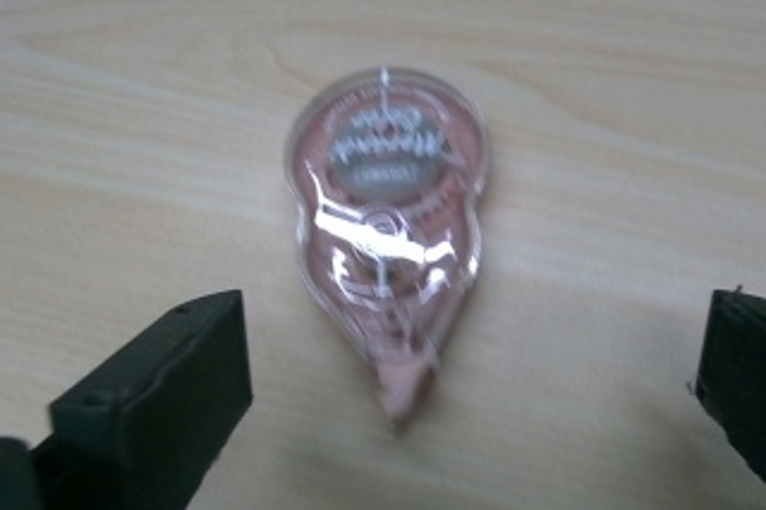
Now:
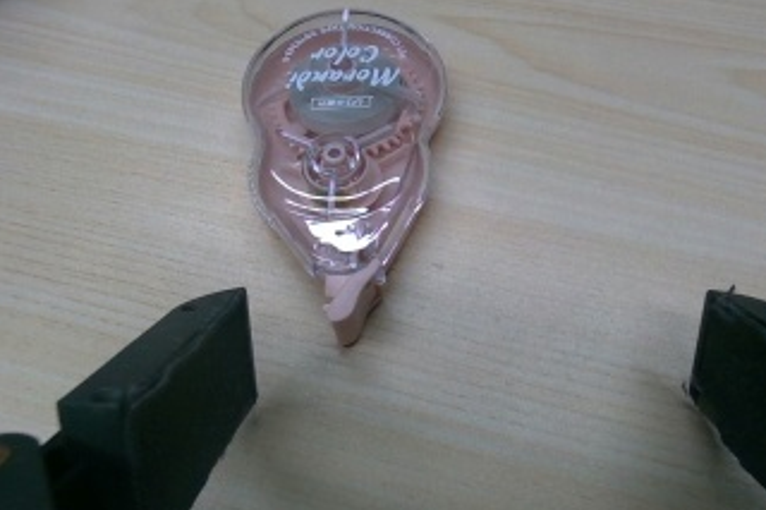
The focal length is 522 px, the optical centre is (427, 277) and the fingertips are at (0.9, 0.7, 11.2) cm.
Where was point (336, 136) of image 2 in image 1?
[381, 206]
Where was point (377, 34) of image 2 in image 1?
[418, 96]
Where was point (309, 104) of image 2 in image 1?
[353, 173]
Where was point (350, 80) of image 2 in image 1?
[394, 148]
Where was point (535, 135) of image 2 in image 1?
[581, 192]
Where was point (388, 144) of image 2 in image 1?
[434, 210]
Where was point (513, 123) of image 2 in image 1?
[558, 179]
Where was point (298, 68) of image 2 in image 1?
[339, 135]
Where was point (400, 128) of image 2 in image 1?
[445, 190]
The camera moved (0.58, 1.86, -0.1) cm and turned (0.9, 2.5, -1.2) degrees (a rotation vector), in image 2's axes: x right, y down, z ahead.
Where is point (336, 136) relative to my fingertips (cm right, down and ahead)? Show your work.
Match in image 1: (381, 206)
Lens distortion: small
Corrected for the turn = (381, 206) rotated by (-0.9, -2.5, 1.2) degrees = (359, 213)
Shift in y = 213 - 136 = 77 px
Pixels from centre = 213 - 277 = -64 px
Depth = (focal length * move down - pixels from centre * move ahead) / shift = (522 * 1.86 - (-64) * (-0.1)) / 77 = (970.92 - 6.4) / 77 = 964.52 / 77 = 12.5 cm
Right of the camera = (x - centre x) * depth / focal length = (336 - 427) * 12.5 / 522 = -2.2 cm
Down from the camera = (y - centre y) * depth / focal length = (136 - 277) * 12.5 / 522 = -3.4 cm
Offset = (right, down, depth) - fingertips = (-2.2, -3.4, 12.5) - (0.9, 0.7, 11.2) = (-3.1, -4.1, 1.3) cm
Between the fingers? no
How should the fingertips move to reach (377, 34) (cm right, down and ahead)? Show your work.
Match in image 1: (418, 96)
Lens distortion: small
Corrected for the turn = (418, 96) rotated by (-0.9, -2.5, 1.2) degrees = (399, 104)
Shift in y = 104 - 34 = 70 px
Pixels from centre = 104 - 277 = -173 px
Depth = (focal length * move down - pixels from centre * move ahead) / shift = (522 * 1.86 - (-173) * (-0.1)) / 70 = (970.92 - 17.3) / 70 = 953.62 / 70 = 13.6 cm
Right of the camera = (x - centre x) * depth / focal length = (377 - 427) * 13.6 / 522 = -1.3 cm
Down from the camera = (y - centre y) * depth / focal length = (34 - 277) * 13.6 / 522 = -6.3 cm
Offset = (right, down, depth) - fingertips = (-1.3, -6.3, 13.6) - (0.9, 0.7, 11.2) = (-2.2, -7.0, 2.4) cm
Between the fingers? no
